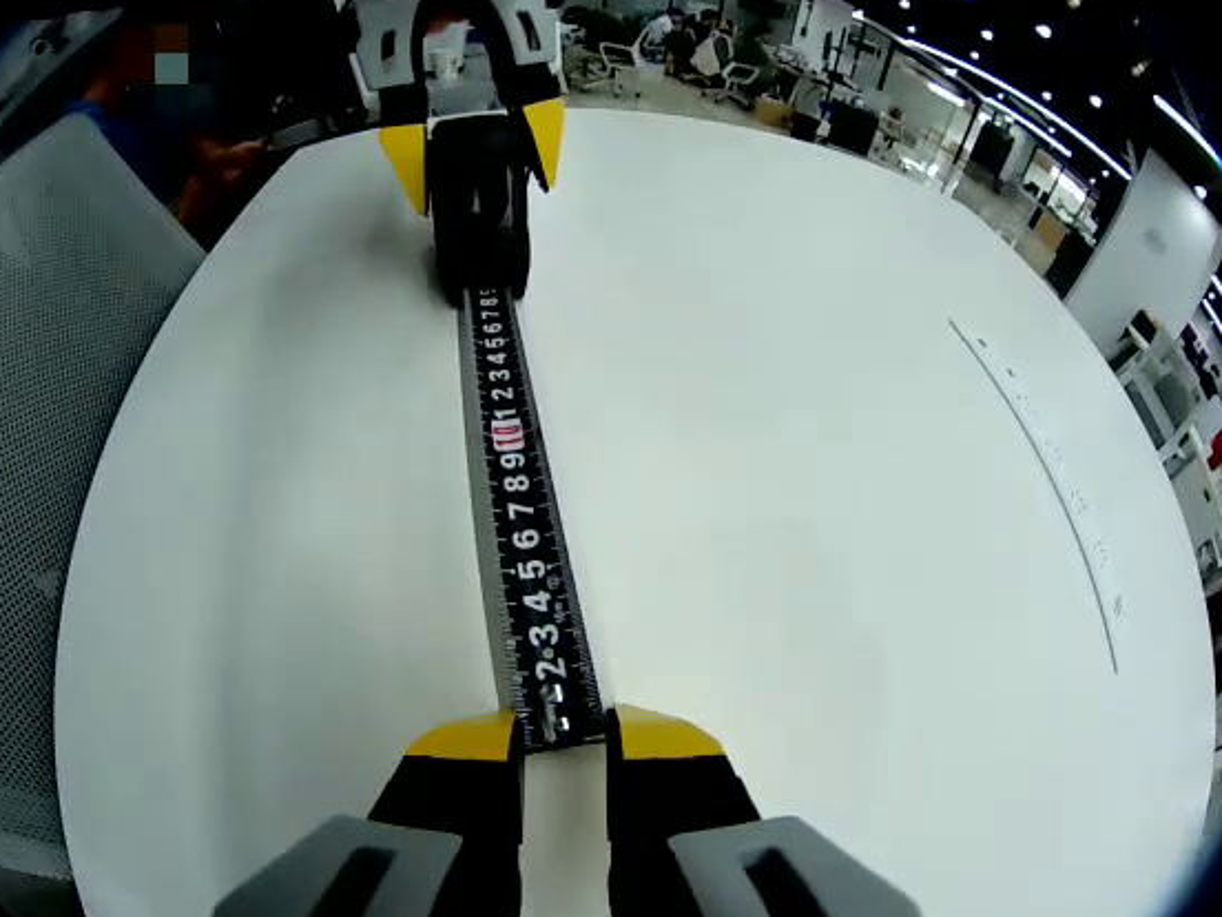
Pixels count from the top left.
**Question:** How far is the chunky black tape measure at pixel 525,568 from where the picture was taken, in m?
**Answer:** 0.135

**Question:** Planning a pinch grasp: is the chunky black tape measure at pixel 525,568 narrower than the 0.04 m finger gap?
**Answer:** yes

